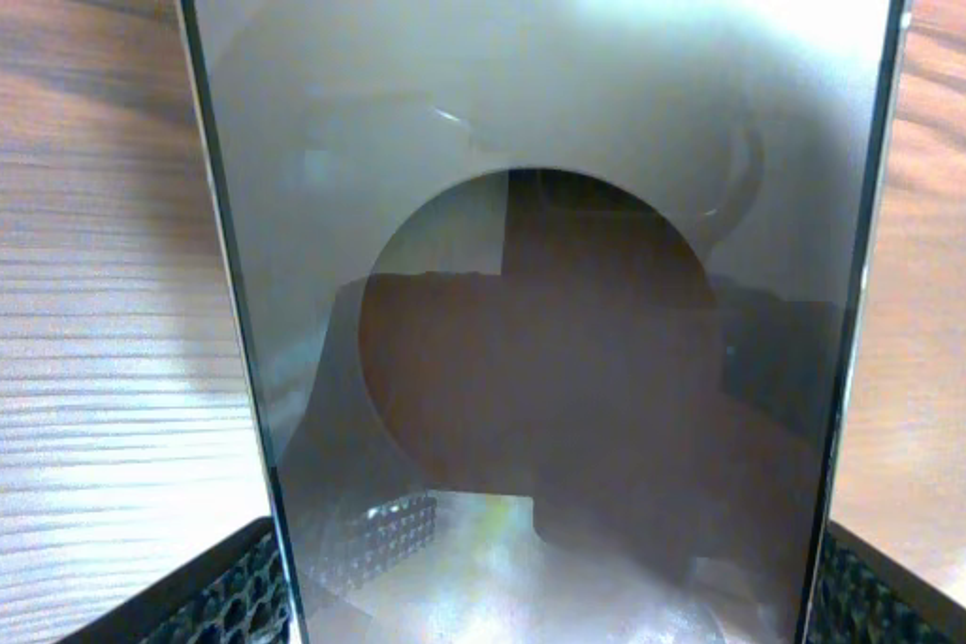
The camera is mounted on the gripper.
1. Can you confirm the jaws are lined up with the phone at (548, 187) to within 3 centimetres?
no
